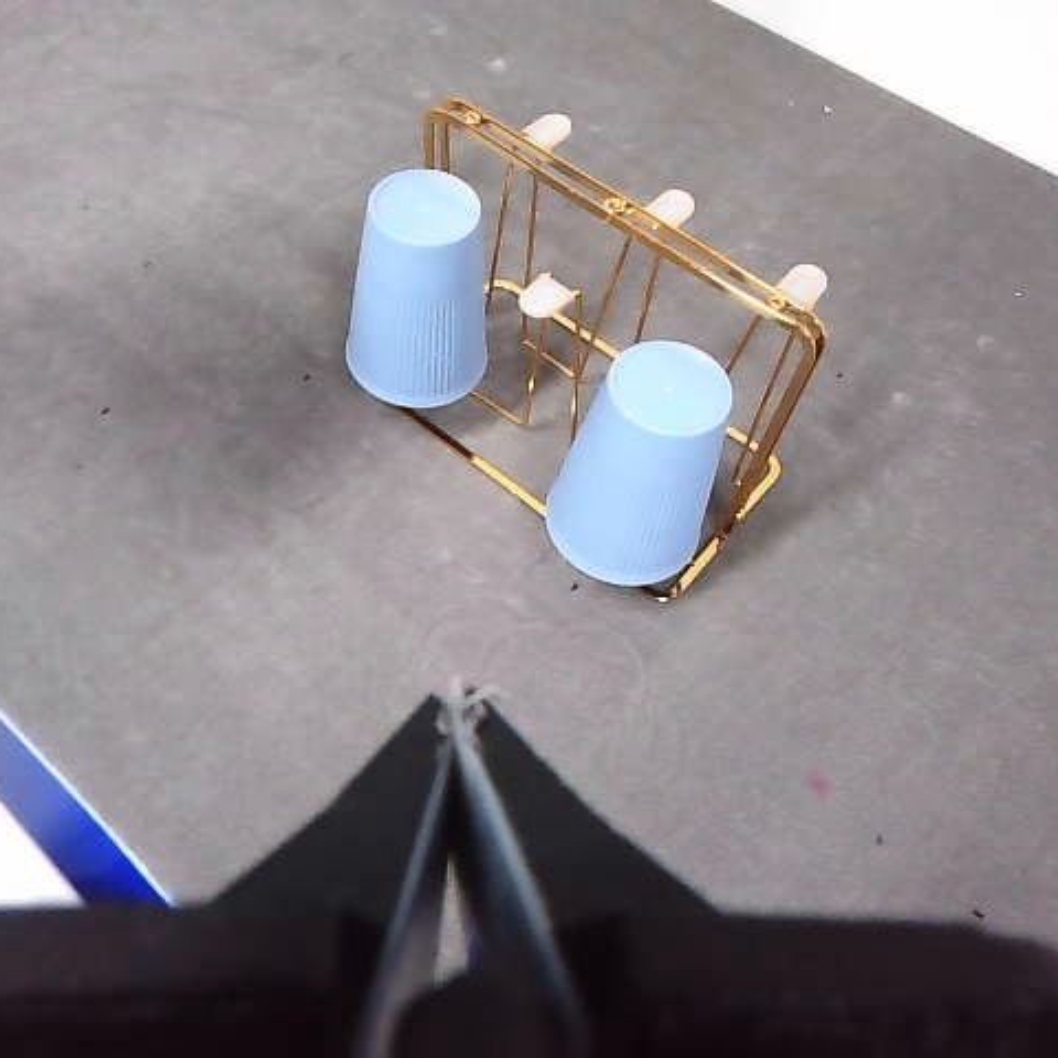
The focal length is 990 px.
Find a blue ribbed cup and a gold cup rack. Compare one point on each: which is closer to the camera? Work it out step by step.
Blue ribbed cup: at (415, 351), depth ≈ 53.0 cm
Gold cup rack: at (779, 307), depth ≈ 45.7 cm
Depths: 45.7 < 53.0
Closer: gold cup rack
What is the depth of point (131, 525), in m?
0.554
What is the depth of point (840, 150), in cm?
75.0
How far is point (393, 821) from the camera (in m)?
0.093
